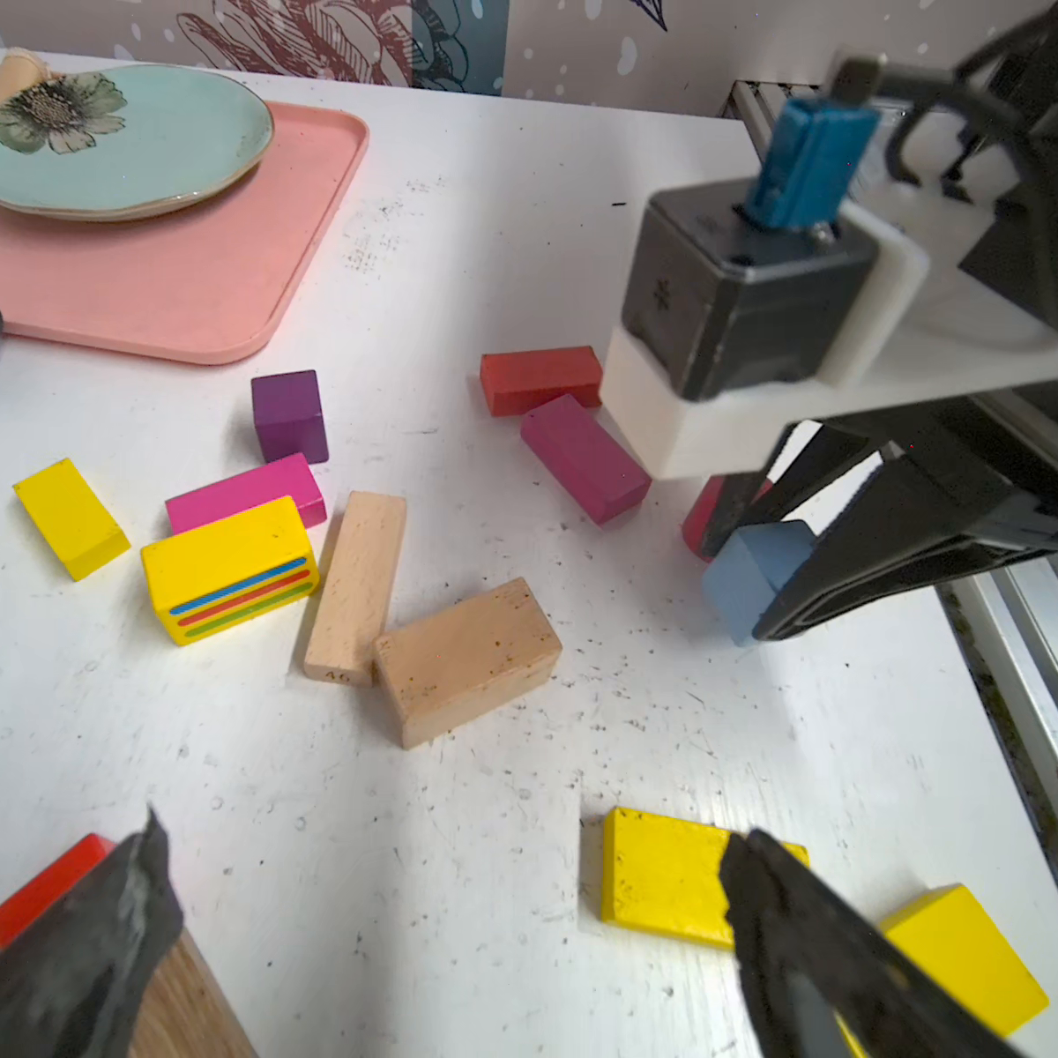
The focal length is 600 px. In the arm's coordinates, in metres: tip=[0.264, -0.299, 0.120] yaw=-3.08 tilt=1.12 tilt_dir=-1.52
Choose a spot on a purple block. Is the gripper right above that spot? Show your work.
Purple block: at (286, 394)
Going straight down, the gripper lands at: (440, 925)
Error right in the image ≈ -0.069 m
Error up in the image ≈ 0.185 m
Image right, in the arm's axes = (cos(yaw), sin(yaw)) = (cos(-3.08), sin(-3.08)) = (-0.998, -0.062)
Image up, in the arm's axes = (-sin(yaw), cos(yaw)) = (0.062, -0.998)
Move = error right × image right + error up × image up = -0.069 × (-0.998, -0.062) + 0.185 × (0.062, -0.998) = (0.080, -0.180) m
Goal = tip + move = (0.264, -0.299) + (0.080, -0.180) = (0.344, -0.479) m
Length of the move = √(0.080² + (-0.180)²) = 0.197 m
Lined up (within 0.02 m)? 0.197 ≥ 0.02, so no
